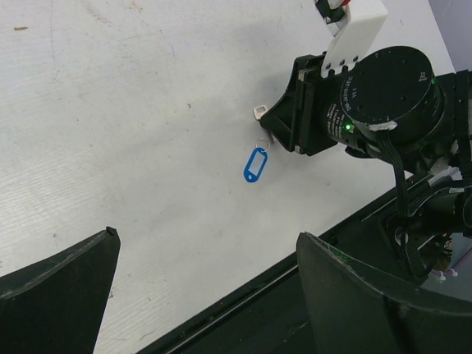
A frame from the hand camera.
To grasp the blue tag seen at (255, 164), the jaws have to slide right.
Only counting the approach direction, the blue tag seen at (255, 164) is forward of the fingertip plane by 0.22 m.
